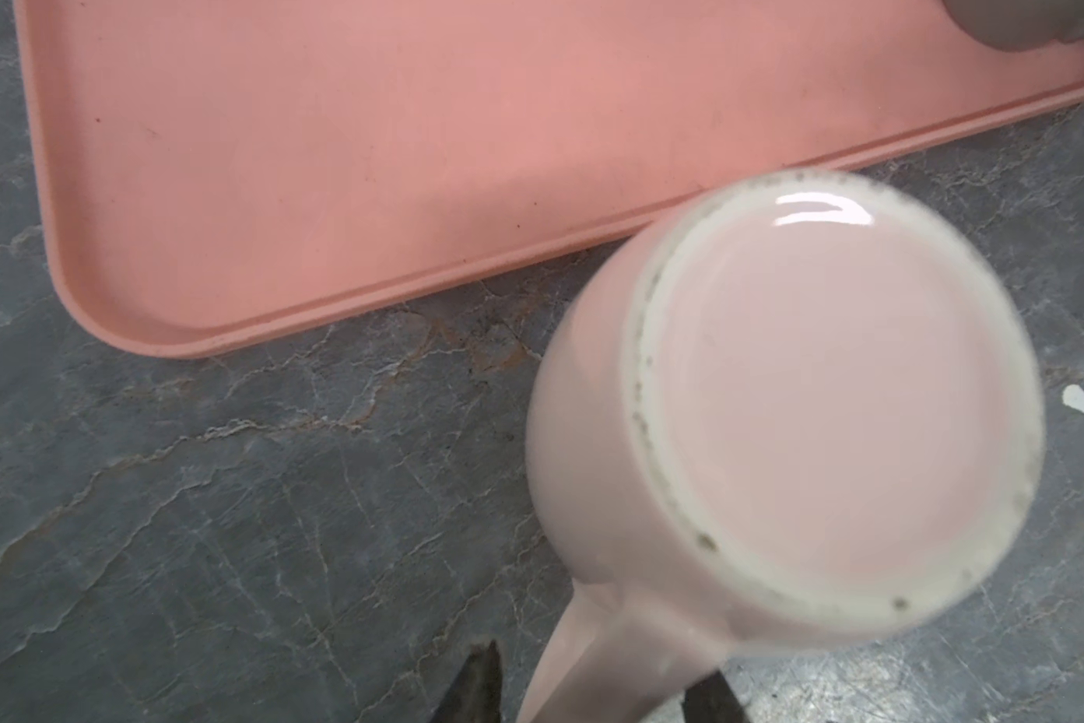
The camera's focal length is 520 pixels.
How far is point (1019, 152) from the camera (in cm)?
19.8
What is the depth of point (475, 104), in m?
0.177
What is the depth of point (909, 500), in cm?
6.0
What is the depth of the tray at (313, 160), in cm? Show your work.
Actual size ≈ 28.8 cm
Opposite edges: (32, 137), (959, 137)
Size in the image = 959 − 32 = 927 px
Depth = focal length × actual size / size in the image = 520 × 28.8 / 927 = 16.2 cm
